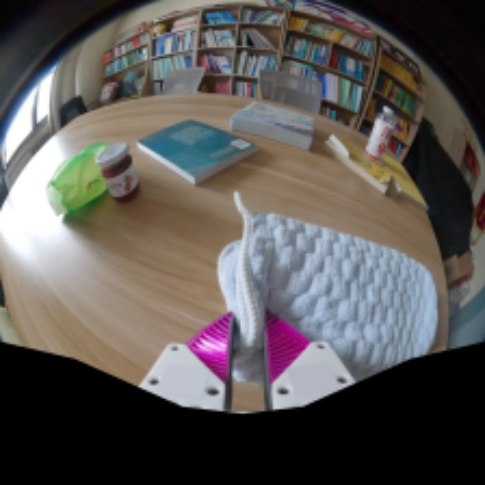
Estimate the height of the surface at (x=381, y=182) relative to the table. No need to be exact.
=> Its height is 21 mm.
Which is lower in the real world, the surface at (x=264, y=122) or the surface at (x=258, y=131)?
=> The surface at (x=258, y=131) is lower.
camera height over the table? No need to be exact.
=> It's 204 mm up.
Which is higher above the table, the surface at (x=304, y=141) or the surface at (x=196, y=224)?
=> The surface at (x=304, y=141) is higher.
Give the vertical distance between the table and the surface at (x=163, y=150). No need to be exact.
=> Its height is 19 mm.
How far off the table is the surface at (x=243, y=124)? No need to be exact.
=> It's 28 mm up.
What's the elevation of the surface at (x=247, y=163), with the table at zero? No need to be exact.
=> Its height is 0 mm.
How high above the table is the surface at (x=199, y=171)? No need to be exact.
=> Its height is 18 mm.
